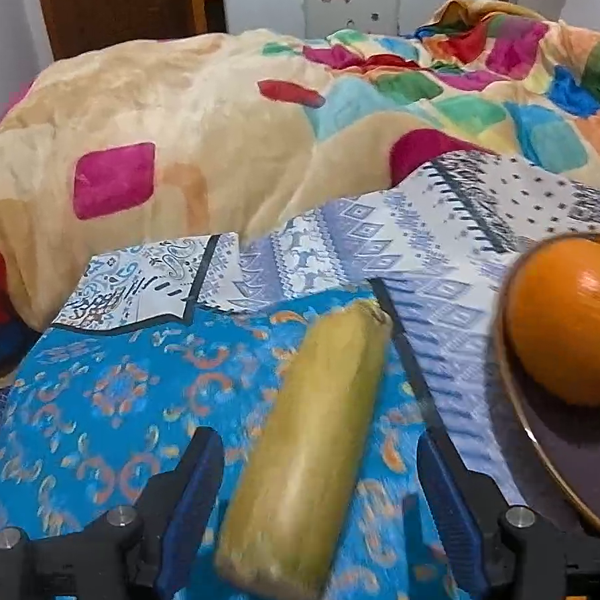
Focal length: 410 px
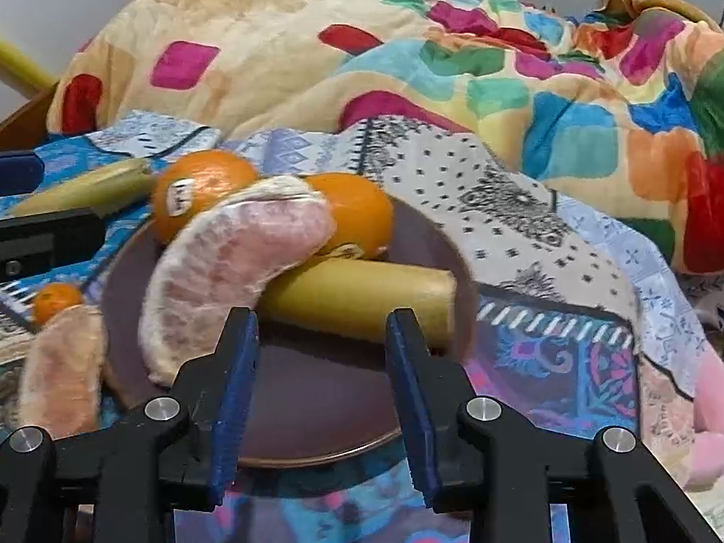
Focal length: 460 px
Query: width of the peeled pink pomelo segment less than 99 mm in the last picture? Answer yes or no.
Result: Yes.
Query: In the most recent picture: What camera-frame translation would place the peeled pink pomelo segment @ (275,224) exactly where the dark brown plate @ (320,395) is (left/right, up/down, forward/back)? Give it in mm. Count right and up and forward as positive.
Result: (20, -78, -9)
